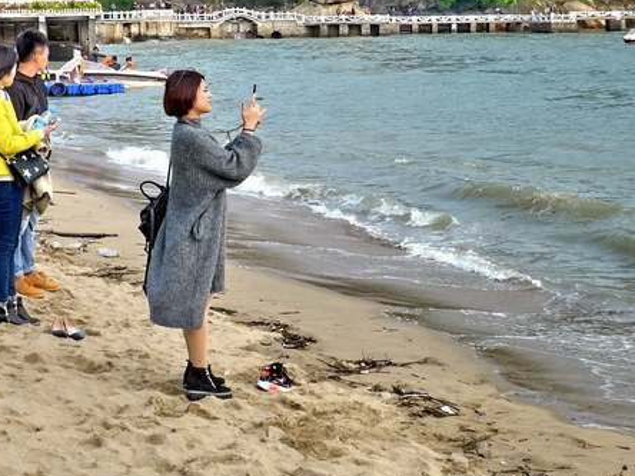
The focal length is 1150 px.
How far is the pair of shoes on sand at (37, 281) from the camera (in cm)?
858.6
